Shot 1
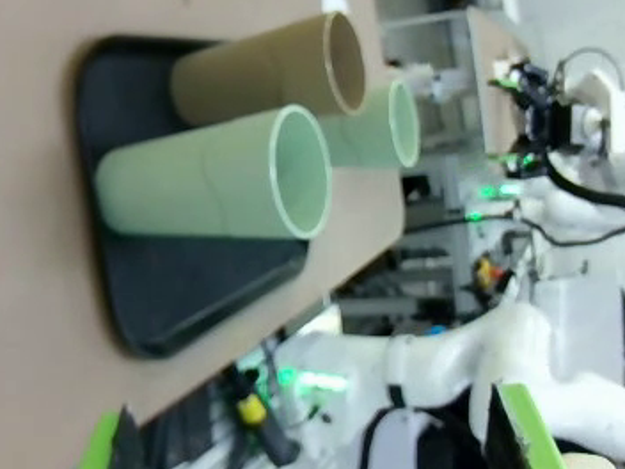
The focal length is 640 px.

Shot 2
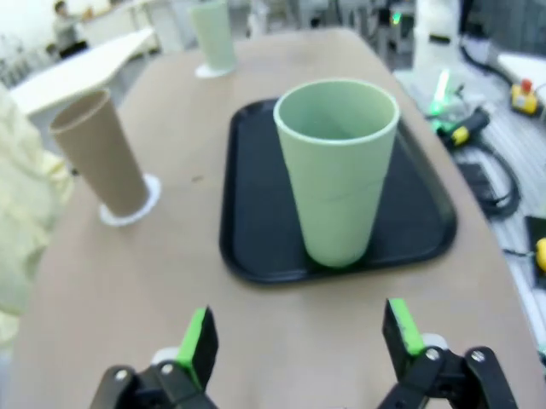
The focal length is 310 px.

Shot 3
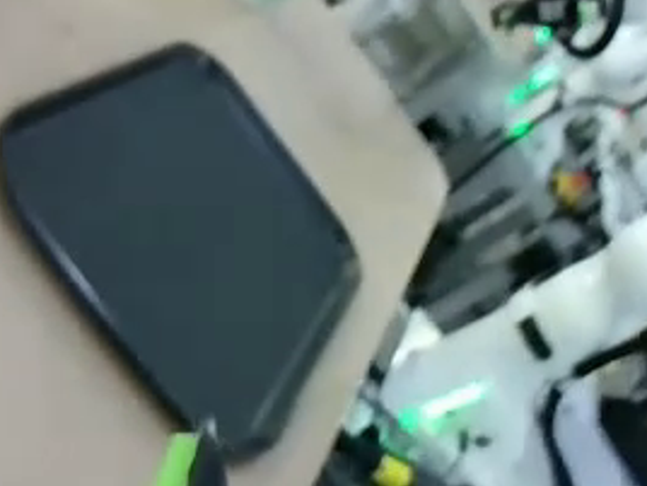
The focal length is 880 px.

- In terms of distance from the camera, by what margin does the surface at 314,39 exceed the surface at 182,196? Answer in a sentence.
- The surface at 314,39 is 404 mm farther back.
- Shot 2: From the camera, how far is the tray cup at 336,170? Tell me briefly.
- Approximately 190 mm.
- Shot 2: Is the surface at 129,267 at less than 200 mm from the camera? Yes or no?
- No
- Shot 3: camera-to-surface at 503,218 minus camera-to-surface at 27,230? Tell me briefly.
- Looks like 2207 mm.
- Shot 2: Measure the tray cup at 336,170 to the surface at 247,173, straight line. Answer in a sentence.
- My estimate is 233 mm.
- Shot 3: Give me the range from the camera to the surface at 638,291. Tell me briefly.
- 920 mm.
